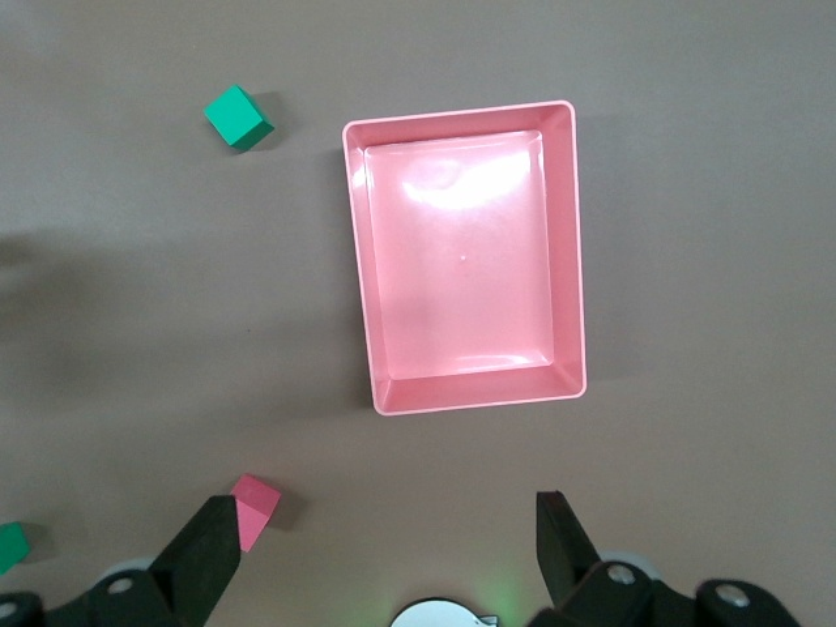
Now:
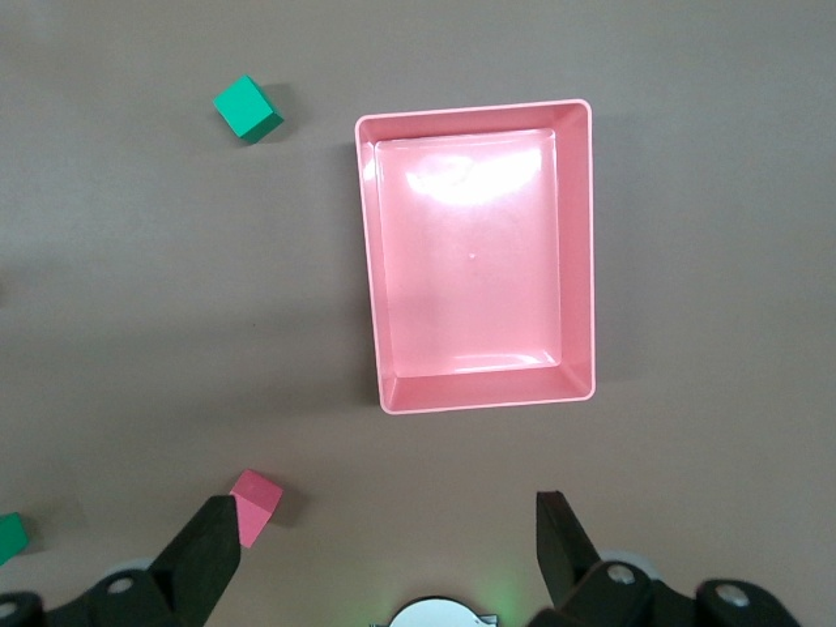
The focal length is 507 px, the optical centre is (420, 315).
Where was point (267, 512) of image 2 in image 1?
[265, 516]
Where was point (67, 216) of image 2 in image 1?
[63, 226]
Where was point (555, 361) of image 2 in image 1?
[548, 360]
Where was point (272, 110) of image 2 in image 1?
[262, 118]
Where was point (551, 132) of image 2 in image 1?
[538, 134]
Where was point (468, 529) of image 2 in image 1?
[465, 530]
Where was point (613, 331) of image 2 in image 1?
[604, 329]
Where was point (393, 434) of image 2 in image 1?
[389, 436]
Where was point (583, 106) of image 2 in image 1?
[566, 107]
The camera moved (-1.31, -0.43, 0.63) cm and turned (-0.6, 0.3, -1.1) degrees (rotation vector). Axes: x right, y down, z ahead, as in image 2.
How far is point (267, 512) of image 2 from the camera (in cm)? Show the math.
Match in image 1: (265, 516)
Lens distortion: small
Without the rotation = (265, 516) rotated by (0.6, -0.3, 1.1) degrees = (259, 507)
Disparity in x = 259 - 267 = -8 px, too small to triangulate
Depth by eye: about 63.7 cm
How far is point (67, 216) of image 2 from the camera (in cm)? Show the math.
Match in image 1: (63, 226)
Lens distortion: small
Without the rotation = (63, 226) rotated by (0.6, -0.3, 1.1) degrees = (60, 213)
Disparity in x = 60 - 67 = -7 px, too small to triangulate
Depth by eye: about 61.9 cm
